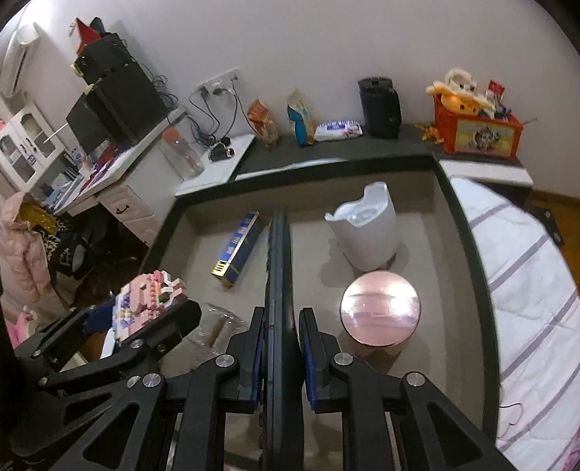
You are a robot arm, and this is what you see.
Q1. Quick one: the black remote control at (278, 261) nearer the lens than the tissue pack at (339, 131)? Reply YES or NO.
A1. YES.

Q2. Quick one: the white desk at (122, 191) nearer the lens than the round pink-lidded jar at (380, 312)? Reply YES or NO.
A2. NO.

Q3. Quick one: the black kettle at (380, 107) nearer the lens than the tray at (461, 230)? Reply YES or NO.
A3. NO.

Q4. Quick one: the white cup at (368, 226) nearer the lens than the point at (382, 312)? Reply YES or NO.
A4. NO.

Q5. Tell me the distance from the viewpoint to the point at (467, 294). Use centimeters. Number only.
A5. 12.3

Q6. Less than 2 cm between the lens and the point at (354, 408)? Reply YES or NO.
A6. NO.

